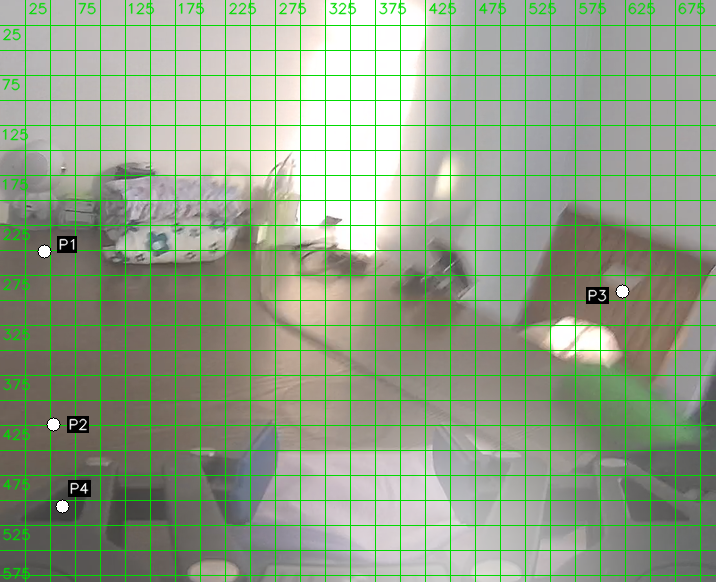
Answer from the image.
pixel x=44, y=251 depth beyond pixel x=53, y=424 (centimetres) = 28.9
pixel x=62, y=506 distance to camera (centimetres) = 7.6
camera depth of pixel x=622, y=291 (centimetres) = 88.5
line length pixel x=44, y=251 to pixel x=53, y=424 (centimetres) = 38.7
